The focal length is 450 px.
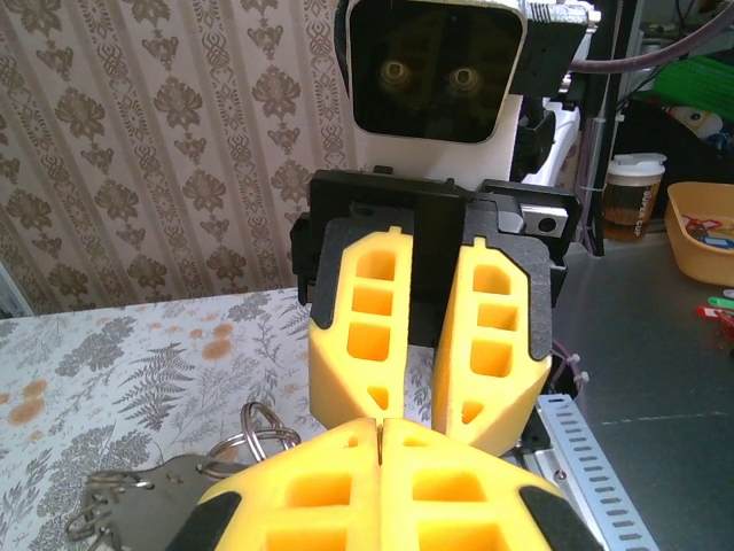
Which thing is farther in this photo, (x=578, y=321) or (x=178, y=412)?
(x=578, y=321)

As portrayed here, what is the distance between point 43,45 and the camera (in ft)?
1.92

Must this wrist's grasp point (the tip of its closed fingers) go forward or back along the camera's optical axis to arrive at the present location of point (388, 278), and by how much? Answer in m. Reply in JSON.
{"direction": "forward", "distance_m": 0.039}

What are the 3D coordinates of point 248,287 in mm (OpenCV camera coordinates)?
(-223, 21, 813)

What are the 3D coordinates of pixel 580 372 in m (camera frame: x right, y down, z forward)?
(0.249, 0.114, 0.526)

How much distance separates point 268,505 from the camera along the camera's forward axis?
0.203 feet

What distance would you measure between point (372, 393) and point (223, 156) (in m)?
0.65

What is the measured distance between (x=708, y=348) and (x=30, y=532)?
2.536 feet

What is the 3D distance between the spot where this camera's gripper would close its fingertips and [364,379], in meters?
0.02

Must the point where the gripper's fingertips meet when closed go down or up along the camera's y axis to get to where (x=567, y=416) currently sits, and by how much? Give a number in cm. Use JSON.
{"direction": "down", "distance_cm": 11.9}

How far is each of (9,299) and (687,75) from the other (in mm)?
1576

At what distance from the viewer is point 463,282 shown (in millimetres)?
121

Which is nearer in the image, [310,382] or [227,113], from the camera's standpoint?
[310,382]

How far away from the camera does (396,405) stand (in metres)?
0.10

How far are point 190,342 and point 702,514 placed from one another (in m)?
0.62

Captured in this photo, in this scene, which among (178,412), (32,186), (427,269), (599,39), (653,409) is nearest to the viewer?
(427,269)

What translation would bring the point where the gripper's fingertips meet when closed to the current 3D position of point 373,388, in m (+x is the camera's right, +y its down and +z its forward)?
(-0.001, -0.007, 0.014)

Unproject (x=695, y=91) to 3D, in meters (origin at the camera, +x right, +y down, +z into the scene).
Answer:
(0.826, -0.470, 1.124)

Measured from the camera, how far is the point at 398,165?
160mm

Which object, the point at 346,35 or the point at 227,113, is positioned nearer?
the point at 346,35

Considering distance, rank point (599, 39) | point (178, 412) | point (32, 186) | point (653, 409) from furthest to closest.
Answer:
point (32, 186) → point (599, 39) → point (178, 412) → point (653, 409)

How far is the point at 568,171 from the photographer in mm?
732

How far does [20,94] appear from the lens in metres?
0.62

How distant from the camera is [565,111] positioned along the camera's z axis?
439 mm

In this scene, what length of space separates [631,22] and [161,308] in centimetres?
80.1

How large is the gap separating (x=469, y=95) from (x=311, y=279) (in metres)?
0.09

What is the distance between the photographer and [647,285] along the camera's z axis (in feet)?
2.18
